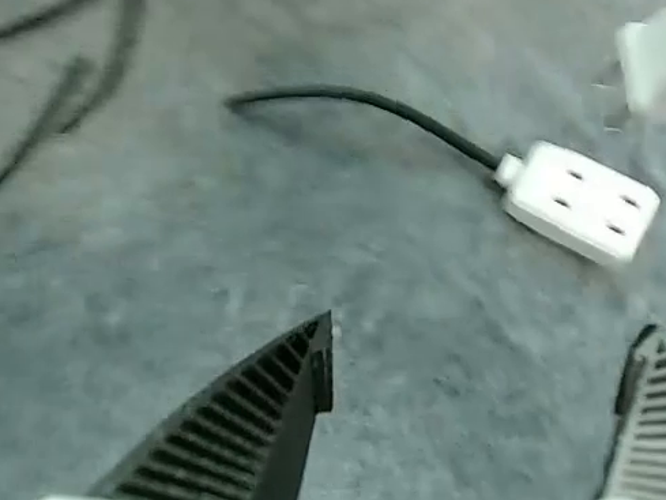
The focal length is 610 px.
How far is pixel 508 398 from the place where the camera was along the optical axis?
229mm

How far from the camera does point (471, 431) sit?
22.9 centimetres

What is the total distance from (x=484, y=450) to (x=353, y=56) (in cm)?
16.8

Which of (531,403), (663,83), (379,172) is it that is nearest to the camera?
(663,83)

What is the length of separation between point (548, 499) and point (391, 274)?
100 millimetres

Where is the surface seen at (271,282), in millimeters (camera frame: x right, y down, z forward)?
(-25, 13, 250)

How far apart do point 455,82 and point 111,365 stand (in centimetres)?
18.3

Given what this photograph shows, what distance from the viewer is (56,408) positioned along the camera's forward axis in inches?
10.08

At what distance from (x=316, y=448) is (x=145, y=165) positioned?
13.9 cm

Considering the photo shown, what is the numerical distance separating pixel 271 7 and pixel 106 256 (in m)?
0.130

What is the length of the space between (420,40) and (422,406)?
151 mm

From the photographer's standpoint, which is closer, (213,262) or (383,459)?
(383,459)

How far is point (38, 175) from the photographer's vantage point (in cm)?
27.7

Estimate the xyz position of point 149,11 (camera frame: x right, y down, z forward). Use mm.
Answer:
(-83, -108, 285)

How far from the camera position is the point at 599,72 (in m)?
0.244

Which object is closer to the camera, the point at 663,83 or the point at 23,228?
the point at 663,83

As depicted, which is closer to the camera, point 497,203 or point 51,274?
point 497,203

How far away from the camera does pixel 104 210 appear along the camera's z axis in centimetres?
26.8

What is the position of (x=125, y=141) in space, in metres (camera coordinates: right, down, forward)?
(-0.090, -0.047, 0.273)

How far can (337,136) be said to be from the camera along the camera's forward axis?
0.845 feet

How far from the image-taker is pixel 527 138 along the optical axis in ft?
0.800

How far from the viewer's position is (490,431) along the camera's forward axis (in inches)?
8.97

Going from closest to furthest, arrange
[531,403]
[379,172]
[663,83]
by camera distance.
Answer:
[663,83] < [531,403] < [379,172]
